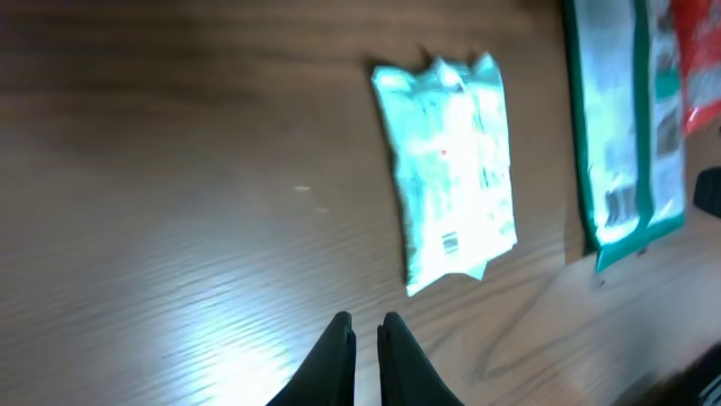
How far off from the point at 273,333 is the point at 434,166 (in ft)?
0.422

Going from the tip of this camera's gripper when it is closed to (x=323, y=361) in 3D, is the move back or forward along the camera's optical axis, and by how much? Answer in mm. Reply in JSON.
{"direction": "back", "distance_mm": 29}

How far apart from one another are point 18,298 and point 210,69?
0.422 feet

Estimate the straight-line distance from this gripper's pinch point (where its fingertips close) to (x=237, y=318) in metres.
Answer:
0.120

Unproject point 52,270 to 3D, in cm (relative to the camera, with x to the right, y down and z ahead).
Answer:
(-13.5, 2.9, 15.7)

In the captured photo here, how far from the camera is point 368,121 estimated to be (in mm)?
211

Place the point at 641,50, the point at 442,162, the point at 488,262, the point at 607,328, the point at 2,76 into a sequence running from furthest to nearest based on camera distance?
the point at 607,328
the point at 641,50
the point at 488,262
the point at 442,162
the point at 2,76

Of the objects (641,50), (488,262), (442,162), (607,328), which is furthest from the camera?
(607,328)

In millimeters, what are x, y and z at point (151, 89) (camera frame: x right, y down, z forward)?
(-96, -52, 164)

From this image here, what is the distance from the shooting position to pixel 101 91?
0.513 feet

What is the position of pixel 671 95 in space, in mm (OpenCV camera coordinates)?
(260, -91, 304)

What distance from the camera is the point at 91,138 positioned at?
157mm

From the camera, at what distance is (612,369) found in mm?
347

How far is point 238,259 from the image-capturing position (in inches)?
7.46

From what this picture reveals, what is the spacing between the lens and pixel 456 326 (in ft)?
0.845

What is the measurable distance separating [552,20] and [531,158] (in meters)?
0.100

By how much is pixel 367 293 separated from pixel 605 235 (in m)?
0.206

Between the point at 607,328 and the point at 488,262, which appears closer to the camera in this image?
the point at 488,262

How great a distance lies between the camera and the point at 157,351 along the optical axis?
0.178 meters

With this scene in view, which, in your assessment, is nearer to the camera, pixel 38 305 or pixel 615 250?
pixel 38 305

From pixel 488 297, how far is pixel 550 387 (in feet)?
0.395

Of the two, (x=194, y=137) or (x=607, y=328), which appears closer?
(x=194, y=137)

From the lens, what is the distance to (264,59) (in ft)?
0.599

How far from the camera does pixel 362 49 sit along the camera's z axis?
0.669 feet

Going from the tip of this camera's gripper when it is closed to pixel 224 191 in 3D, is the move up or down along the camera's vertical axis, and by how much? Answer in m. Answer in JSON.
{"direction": "up", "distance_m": 0.040}

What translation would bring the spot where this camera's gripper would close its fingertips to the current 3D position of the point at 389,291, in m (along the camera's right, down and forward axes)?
(0.017, 0.021, 0.135)

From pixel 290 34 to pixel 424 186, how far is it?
0.107 meters
